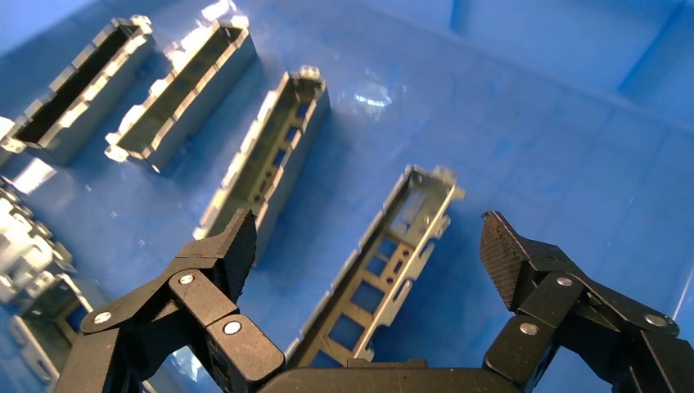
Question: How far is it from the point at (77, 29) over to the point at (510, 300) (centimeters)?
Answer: 45.0cm.

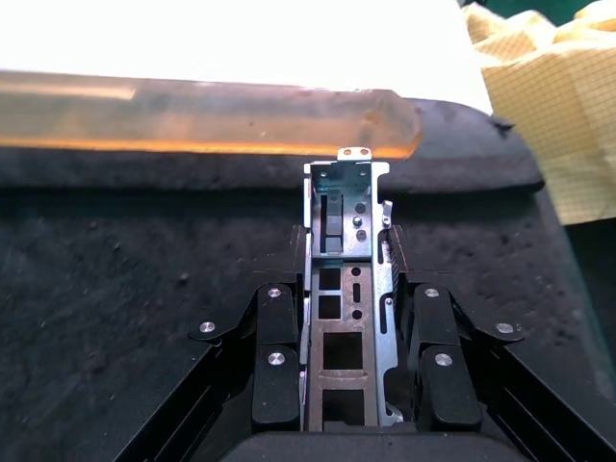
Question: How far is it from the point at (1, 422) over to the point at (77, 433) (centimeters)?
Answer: 2.5cm.

